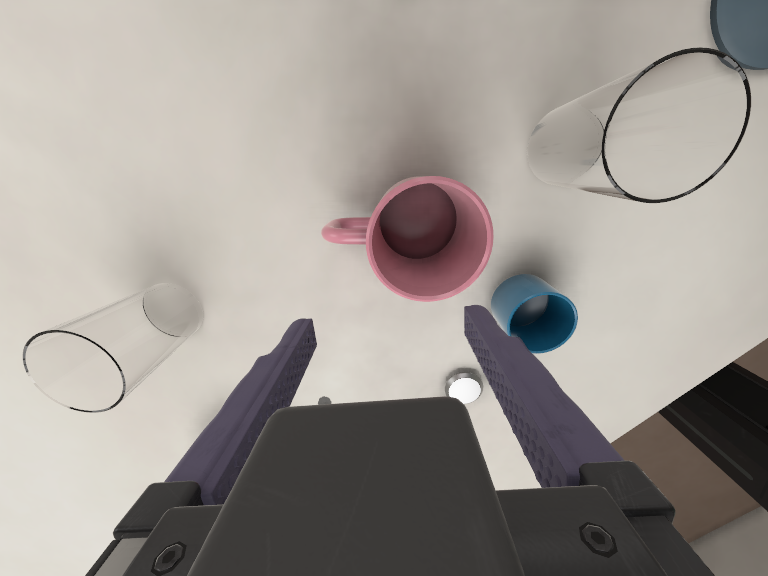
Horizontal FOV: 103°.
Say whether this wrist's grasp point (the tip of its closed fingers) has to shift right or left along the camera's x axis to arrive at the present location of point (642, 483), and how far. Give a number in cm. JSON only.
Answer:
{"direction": "right", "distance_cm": 5.0}

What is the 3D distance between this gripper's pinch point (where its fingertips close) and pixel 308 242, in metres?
0.16

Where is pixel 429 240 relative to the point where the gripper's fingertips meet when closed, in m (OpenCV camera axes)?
(0.040, -0.065, 0.120)

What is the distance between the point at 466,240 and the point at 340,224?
0.10 metres

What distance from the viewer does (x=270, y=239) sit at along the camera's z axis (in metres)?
0.30

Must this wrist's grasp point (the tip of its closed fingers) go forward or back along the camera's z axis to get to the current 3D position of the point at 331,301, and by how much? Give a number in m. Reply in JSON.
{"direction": "forward", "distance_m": 0.152}

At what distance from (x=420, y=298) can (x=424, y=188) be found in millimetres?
113

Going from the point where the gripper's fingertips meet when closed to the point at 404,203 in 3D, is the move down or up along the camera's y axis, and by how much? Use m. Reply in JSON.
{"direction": "up", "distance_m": 0.097}

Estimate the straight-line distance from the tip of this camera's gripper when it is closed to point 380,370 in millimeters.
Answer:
195

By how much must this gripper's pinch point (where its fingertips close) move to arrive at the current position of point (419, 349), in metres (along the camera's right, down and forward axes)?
(0.036, 0.047, 0.170)

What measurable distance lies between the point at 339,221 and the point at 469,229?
104 mm

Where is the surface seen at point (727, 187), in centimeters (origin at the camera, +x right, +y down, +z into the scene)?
(30.2, -8.8, 27.1)

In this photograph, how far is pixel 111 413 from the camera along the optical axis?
0.38 m

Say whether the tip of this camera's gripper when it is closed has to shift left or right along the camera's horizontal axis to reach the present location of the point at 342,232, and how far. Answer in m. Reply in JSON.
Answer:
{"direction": "left", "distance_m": 0.031}

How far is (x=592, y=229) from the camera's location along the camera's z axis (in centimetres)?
28.7

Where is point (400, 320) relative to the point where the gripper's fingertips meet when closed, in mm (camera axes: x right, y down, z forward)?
(15, 14, 158)

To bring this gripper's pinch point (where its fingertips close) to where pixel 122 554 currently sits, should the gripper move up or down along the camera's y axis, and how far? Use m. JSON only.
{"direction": "down", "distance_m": 0.030}

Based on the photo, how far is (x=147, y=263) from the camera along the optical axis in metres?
0.31

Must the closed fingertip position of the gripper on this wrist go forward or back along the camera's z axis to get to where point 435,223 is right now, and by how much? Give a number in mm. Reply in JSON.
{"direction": "forward", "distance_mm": 115}

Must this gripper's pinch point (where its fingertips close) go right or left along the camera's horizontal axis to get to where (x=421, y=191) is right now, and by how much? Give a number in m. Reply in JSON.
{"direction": "right", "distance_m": 0.031}
